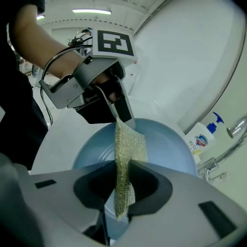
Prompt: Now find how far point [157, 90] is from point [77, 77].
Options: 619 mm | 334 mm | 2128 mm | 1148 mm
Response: 619 mm

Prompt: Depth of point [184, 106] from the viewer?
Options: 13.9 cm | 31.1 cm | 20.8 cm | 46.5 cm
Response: 31.1 cm

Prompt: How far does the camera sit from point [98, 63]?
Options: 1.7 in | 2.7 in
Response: 2.7 in

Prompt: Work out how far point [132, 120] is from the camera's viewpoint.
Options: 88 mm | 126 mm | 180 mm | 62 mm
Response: 126 mm

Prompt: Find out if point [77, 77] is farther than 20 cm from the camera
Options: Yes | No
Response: No

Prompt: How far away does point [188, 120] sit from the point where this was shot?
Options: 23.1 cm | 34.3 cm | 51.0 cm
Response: 34.3 cm

